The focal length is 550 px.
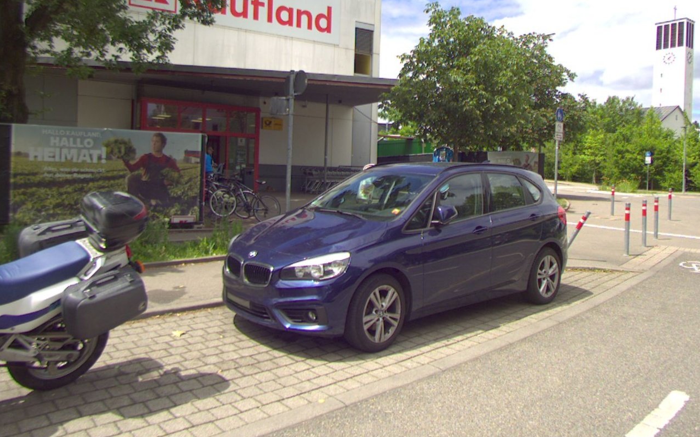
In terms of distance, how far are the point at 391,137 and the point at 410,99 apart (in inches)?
698

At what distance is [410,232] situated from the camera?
16.2 feet

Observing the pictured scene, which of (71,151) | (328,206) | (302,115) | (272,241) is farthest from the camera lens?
(302,115)

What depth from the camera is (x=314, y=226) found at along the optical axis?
15.9 feet

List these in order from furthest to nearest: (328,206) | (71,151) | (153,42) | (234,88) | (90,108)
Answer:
(234,88) > (90,108) > (71,151) > (153,42) > (328,206)

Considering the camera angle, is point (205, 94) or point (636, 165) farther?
point (636, 165)

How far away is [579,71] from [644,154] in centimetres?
2463

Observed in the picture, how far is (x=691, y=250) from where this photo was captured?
10534 millimetres

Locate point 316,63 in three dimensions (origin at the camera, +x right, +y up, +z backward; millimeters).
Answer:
(-1682, 7449, -26725)

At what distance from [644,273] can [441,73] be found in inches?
376

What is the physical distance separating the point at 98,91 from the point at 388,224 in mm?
20648

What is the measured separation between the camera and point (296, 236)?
4.80 metres

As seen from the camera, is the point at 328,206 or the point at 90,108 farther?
the point at 90,108

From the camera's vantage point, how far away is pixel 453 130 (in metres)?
17.5

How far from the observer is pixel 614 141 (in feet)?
163

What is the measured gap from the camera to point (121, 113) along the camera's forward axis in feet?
73.0

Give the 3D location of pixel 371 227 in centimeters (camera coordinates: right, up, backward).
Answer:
(18, -7, -469)

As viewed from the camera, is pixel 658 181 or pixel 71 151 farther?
pixel 658 181

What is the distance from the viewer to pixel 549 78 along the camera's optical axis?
2713 centimetres

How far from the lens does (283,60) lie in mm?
25831

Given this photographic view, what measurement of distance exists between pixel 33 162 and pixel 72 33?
8.74 ft

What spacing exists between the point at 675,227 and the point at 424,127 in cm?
862

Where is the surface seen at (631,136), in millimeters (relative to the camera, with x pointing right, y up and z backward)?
(25393, 7160, -49698)
